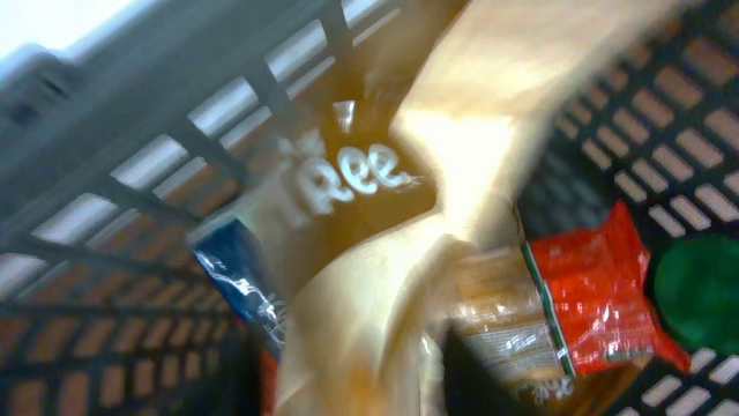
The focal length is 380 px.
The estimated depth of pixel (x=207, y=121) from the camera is 154 millimetres.
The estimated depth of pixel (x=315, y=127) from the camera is 197 millimetres.
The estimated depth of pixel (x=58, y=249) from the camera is 158 millimetres.
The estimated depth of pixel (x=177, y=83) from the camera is 133 millimetres.
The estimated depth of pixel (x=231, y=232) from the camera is 176 millimetres.
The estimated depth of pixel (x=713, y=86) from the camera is 197 millimetres.
